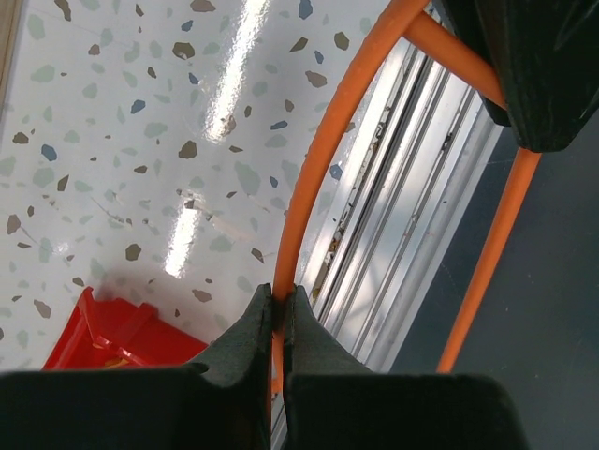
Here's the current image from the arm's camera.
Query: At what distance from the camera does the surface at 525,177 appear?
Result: Roughly 125 mm.
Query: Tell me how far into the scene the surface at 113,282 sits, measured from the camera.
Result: It's 365 mm away.
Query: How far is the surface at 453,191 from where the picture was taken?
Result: About 358 mm from the camera.
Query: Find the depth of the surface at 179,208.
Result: About 351 mm.
